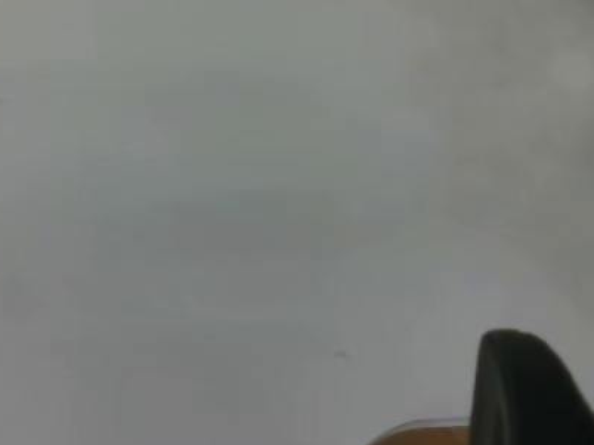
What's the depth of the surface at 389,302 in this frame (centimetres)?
49.6 cm.
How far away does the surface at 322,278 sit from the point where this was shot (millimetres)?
500 mm.
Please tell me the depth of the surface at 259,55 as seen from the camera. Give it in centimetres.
55.5 cm.
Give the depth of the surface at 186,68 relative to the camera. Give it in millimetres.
549 mm.
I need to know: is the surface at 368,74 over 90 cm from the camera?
Nope.
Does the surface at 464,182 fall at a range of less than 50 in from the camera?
Yep.
